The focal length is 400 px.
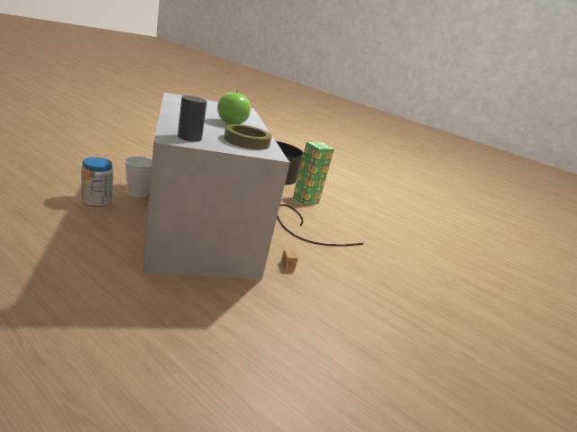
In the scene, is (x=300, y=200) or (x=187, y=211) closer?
(x=187, y=211)

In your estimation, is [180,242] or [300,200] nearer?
[180,242]

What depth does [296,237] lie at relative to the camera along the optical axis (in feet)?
3.882

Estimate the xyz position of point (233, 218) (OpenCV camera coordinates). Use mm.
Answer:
(-116, 5, 861)

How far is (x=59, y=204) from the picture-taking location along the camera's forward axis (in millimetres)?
1051

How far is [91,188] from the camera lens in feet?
3.449

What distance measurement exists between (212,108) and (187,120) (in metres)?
0.350

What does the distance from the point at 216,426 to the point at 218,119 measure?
0.708m

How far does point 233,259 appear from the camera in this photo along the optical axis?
2.981 feet

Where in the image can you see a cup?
(138,175)

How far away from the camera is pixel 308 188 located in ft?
4.558

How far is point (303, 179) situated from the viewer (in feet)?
4.611

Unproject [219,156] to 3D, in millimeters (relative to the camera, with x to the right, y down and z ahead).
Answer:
(-135, -117, 791)

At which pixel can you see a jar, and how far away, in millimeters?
(96, 182), 1047 millimeters

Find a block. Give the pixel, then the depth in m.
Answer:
[288, 259], 0.997 m

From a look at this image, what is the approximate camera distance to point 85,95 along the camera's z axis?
206.9cm

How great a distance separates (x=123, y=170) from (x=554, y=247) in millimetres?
1650

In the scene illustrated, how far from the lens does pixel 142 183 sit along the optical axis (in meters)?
1.165

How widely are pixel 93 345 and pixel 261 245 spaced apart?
15.11 inches

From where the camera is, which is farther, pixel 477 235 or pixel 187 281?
pixel 477 235
